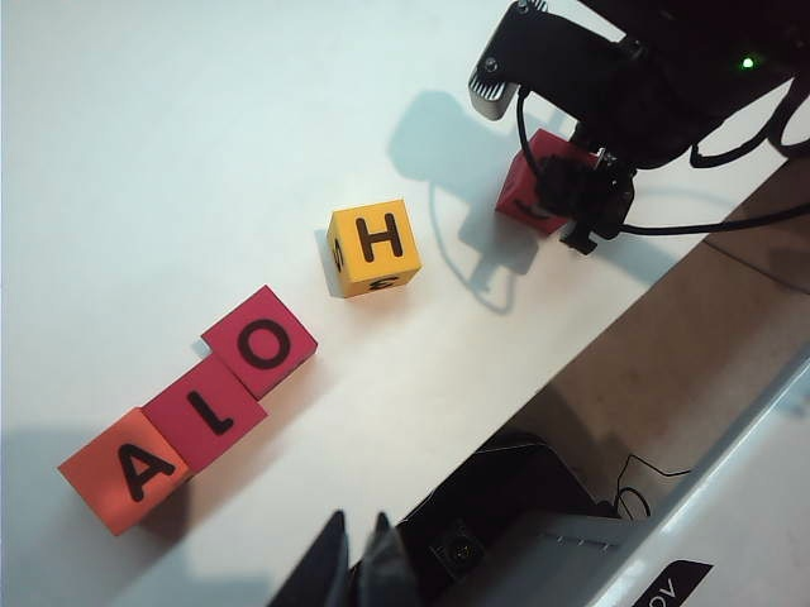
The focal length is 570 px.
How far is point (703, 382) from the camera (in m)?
1.360
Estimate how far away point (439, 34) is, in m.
0.490
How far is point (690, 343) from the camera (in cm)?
137.3
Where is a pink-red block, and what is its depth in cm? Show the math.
Location: (260, 340)
Endpoints: (233, 310), (287, 373)
Apparent size = √((287 − 233)² + (373 − 310)²) = 83 px
Physical size ≈ 5.2 cm
Depth = focal length × physical size / apparent size = 570 × 5.2 / 83 = 35.7 cm
